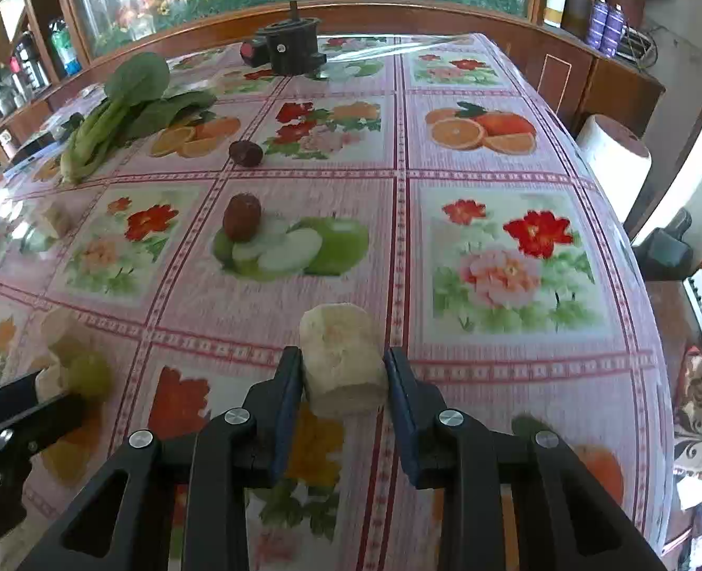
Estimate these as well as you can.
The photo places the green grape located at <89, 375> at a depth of 11.4 centimeters.
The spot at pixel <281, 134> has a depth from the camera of 23.1 centimeters.
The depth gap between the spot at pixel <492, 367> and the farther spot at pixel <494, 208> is 4.6 centimeters.
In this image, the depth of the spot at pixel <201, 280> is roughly 15.9 centimeters.
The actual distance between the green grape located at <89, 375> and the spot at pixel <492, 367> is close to 18.6 centimeters.
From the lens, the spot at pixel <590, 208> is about 16.1 centimeters away.
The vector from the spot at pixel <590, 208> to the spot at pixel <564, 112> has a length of 113.4 centimeters.
